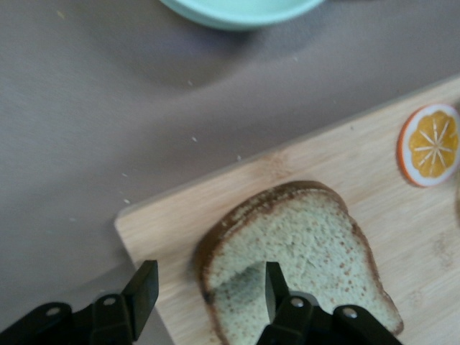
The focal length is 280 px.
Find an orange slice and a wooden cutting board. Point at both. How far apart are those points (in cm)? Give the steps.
Orange slice: at (428, 152), depth ≈ 19.4 cm
Wooden cutting board: at (410, 223), depth ≈ 20.5 cm
Offset across the image ≈ 5.2 cm
Depth offset = 20.5 - 19.4 = 1.1 cm
Distance = sqrt(offset across the image^2 + depth offset^2) = sqrt(5.2^2 + 1.1^2) = 5.3 cm
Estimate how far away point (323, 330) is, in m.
0.102
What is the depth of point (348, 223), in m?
0.170
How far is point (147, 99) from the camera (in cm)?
15.9
